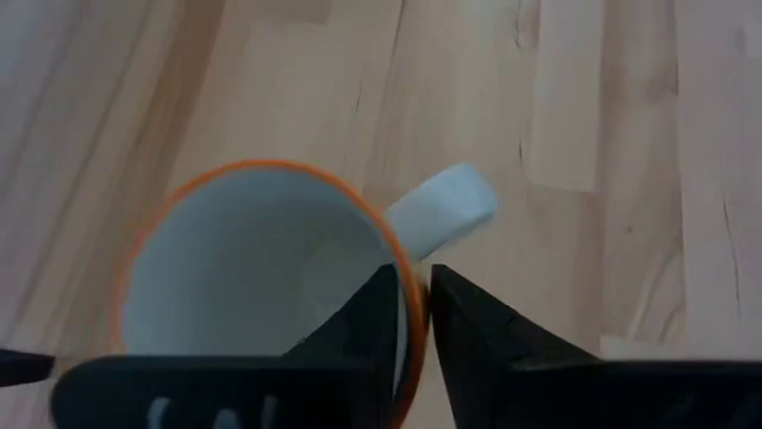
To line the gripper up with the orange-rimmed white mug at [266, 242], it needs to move 5 centimetres to the left.
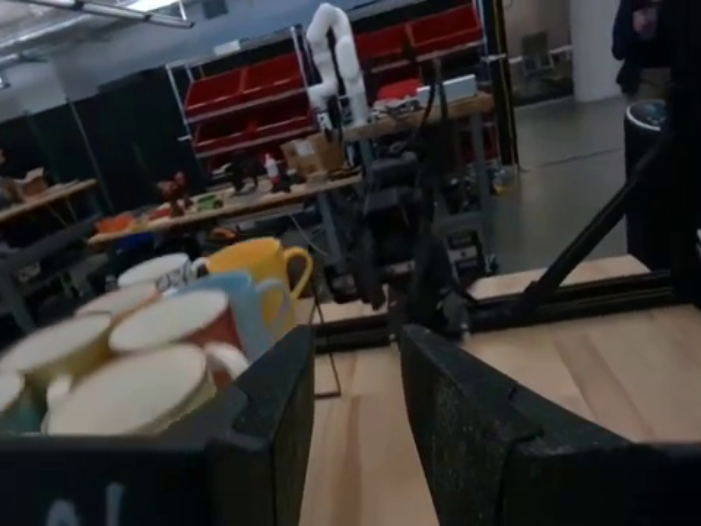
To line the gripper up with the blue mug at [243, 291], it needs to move 9 centimetres to the left.
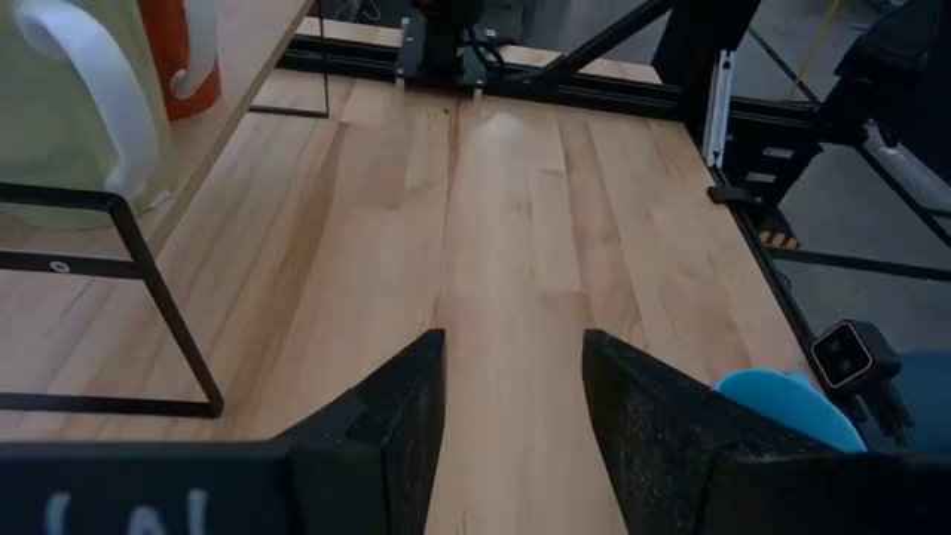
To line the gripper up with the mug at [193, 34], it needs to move 16 centimetres to the left.
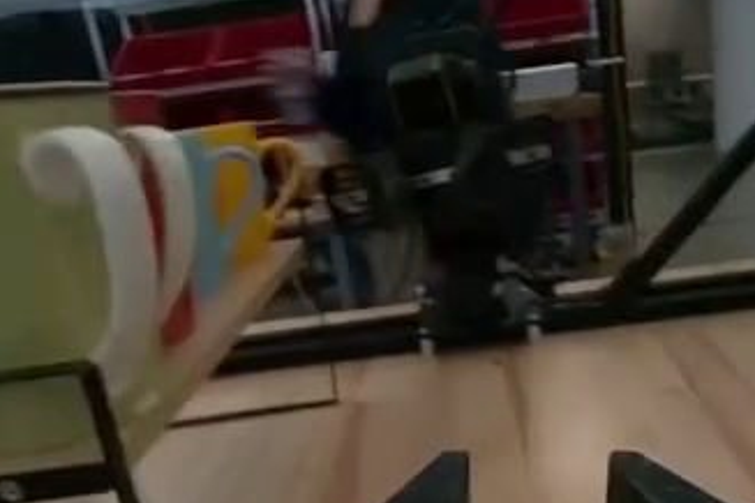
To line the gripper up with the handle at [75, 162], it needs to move 14 centimetres to the left.
